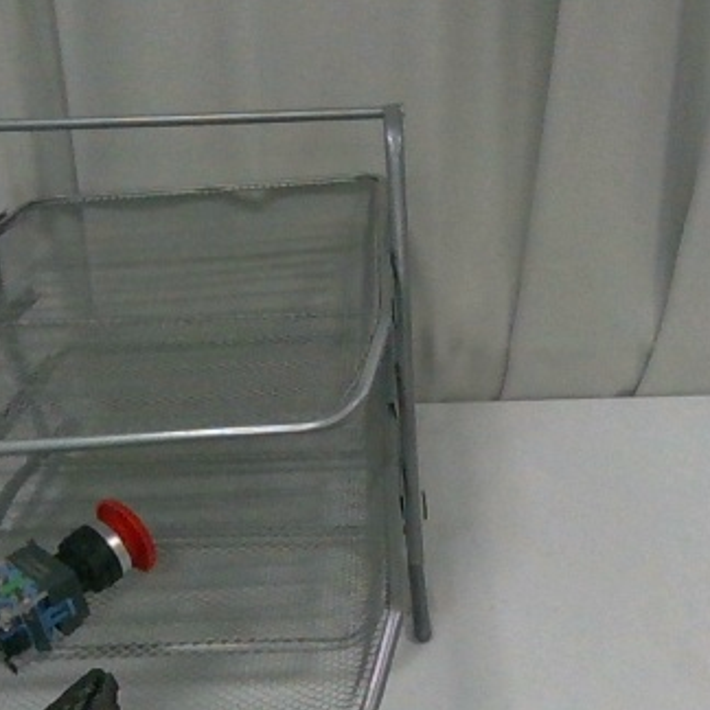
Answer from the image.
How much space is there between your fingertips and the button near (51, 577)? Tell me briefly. About 30.1 centimeters from the button near (51, 577).
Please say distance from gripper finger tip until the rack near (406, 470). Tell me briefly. It's 34.4 centimeters.
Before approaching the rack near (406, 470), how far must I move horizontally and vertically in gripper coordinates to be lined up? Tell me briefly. The gripper should go 1.0 centimeters right and 14.9 centimeters down.
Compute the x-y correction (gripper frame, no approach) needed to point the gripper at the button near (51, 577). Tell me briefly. It's 14.2 centimeters left and 15.0 centimeters down.
